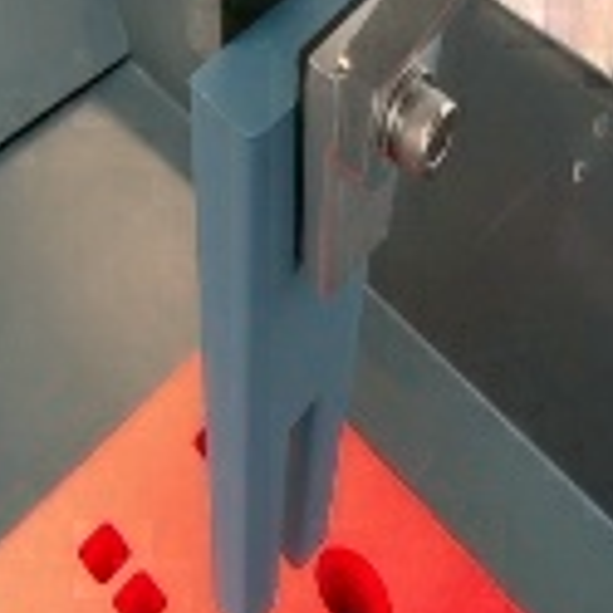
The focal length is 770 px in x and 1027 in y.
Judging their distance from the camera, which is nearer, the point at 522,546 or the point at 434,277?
the point at 522,546

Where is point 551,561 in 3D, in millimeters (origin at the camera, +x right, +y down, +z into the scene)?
(128, 101, 405)

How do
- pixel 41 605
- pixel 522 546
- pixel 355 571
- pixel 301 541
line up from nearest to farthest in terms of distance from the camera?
pixel 301 541, pixel 41 605, pixel 355 571, pixel 522 546

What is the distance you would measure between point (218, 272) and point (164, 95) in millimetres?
440

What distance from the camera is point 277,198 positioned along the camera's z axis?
0.432ft

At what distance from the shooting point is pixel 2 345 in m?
0.44

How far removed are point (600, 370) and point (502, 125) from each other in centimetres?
10.7

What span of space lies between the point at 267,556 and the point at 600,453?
26.9 centimetres

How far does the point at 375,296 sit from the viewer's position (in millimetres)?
485

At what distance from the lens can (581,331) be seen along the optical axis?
1.320 feet

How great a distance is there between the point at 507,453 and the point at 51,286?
28.0cm

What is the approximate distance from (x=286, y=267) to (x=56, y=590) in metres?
0.23

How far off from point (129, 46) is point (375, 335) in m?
0.25

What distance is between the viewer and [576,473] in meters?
0.43

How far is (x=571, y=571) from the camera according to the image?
403 mm

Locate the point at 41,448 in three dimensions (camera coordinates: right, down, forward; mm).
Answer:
(-145, 58, 407)

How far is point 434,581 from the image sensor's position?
0.34 meters

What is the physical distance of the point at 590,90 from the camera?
1.213ft

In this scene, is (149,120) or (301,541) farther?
(149,120)

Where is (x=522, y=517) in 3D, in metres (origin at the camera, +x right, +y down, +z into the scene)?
(0.116, 0.086, 0.417)

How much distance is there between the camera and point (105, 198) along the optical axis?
502 mm

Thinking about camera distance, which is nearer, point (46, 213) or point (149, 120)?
point (46, 213)

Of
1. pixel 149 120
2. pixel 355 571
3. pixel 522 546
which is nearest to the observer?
pixel 355 571
